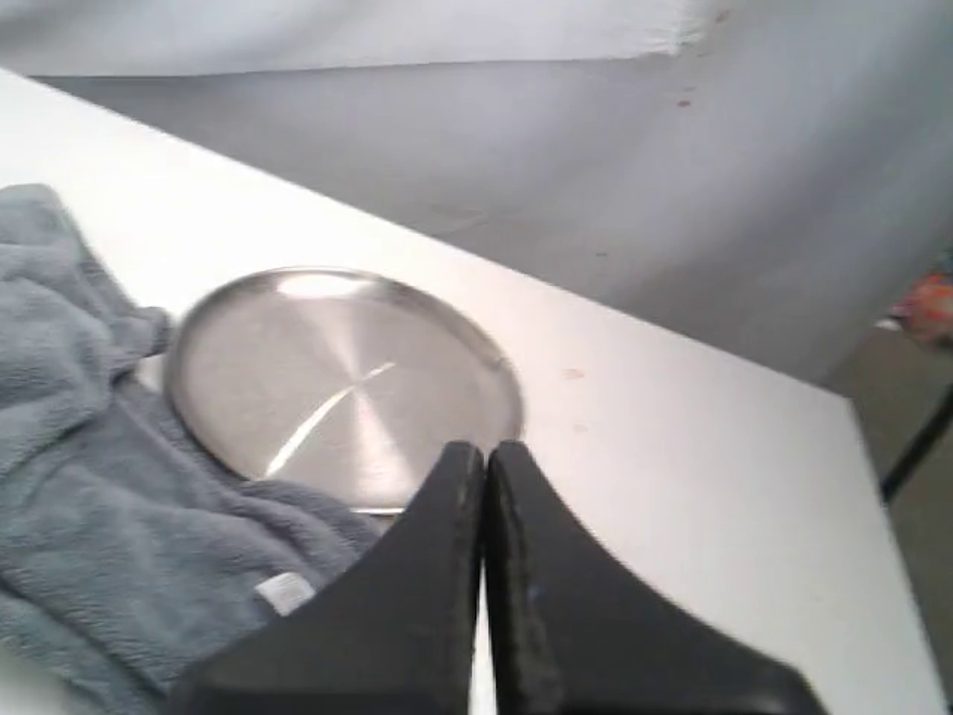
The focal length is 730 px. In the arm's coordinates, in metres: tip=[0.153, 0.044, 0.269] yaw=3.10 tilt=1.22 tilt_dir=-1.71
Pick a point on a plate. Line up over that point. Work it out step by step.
Plate: at (335, 380)
Spot straight below the gripper: below the image
Gap right in the image ≈ -0.020 m
Gap up in the image ≈ 0.323 m
Image right, in the arm's axes = (cos(yaw), sin(yaw)) = (cos(3.10), sin(3.10)) = (-0.999, 0.042)
Image up, in the arm's axes = (-sin(yaw), cos(yaw)) = (-0.042, -0.999)
Move = gap right × image right + gap up × image up = -0.020 × (-0.999, 0.042) + 0.323 × (-0.042, -0.999) = (0.006, -0.324) m
New position = tip + move = (0.153, 0.044) + (0.006, -0.324) = (0.159, -0.280) m
Length of the move = √(0.006² + (-0.324)²) = 0.324 m
Lined up before the move (within 0.02 m)? 0.324 ≥ 0.02, so no
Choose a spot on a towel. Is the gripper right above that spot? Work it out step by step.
Towel: at (103, 493)
Spot straight below the gripper: below the image
Gap right in the image ≈ -0.130 m
Gap up in the image ≈ 0.174 m
Image right, in the arm's axes = (cos(yaw), sin(yaw)) = (cos(3.10), sin(3.10)) = (-0.999, 0.042)
Image up, in the arm's axes = (-sin(yaw), cos(yaw)) = (-0.042, -0.999)
Move = gap right × image right + gap up × image up = -0.130 × (-0.999, 0.042) + 0.174 × (-0.042, -0.999) = (0.123, -0.179) m
New position = tip + move = (0.153, 0.044) + (0.123, -0.179) = (0.276, -0.135) m
Length of the move = √(0.123² + (-0.179)²) = 0.217 m
Lined up (within 0.02 m)? 0.217 ≥ 0.02, so no
